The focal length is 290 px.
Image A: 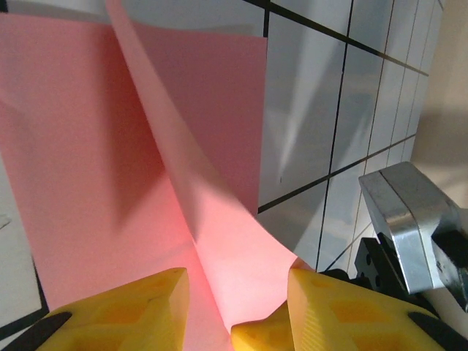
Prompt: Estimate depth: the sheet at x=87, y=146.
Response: About 8.2 cm

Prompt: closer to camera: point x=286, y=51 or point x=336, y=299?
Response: Point x=336, y=299

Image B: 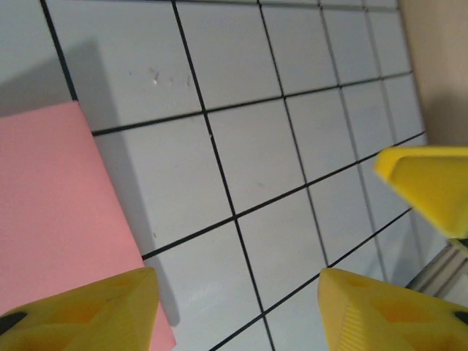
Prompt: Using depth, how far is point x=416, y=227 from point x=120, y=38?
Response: About 47.2 cm

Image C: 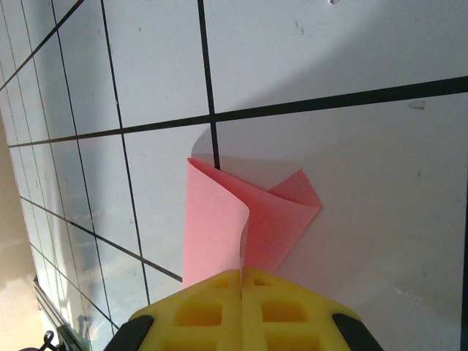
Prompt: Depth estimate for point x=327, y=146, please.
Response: About 10.1 cm

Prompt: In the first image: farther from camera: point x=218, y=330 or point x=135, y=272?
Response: Point x=218, y=330

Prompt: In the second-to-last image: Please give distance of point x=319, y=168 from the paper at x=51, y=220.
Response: About 26.6 cm

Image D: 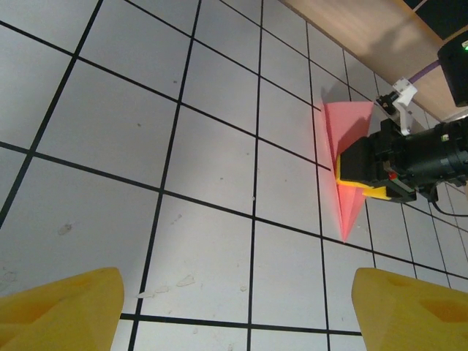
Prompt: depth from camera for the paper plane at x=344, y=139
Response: About 40.2 cm

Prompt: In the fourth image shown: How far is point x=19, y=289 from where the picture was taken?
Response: About 17.7 cm

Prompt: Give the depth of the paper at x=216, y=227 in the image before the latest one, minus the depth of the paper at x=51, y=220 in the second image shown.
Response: -4.2 cm

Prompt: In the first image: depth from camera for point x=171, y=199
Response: About 11.0 cm

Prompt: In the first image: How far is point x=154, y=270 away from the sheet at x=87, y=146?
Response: About 5.4 cm

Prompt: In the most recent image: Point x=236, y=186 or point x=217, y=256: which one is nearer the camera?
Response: Point x=217, y=256

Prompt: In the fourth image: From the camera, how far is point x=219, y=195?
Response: About 28.3 cm

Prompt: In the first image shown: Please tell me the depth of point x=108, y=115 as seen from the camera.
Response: About 8.4 cm

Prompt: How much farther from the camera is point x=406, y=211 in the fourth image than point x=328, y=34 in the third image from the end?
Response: 11.6 cm

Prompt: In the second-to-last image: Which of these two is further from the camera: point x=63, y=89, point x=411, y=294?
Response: Point x=63, y=89

